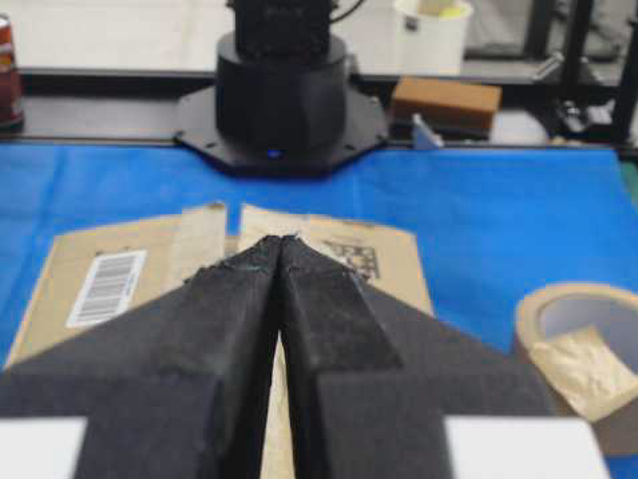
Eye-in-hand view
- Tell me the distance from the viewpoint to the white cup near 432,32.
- I'd estimate 238.2 centimetres.
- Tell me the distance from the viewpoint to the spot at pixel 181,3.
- I'd estimate 304.5 centimetres.
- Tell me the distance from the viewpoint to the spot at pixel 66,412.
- I'd estimate 6.9 centimetres.
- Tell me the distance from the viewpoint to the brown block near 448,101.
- I'd estimate 85.9 centimetres.
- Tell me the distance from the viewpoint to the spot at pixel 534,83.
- I'd estimate 92.9 centimetres.
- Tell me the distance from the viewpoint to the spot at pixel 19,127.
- I'd estimate 83.0 centimetres.
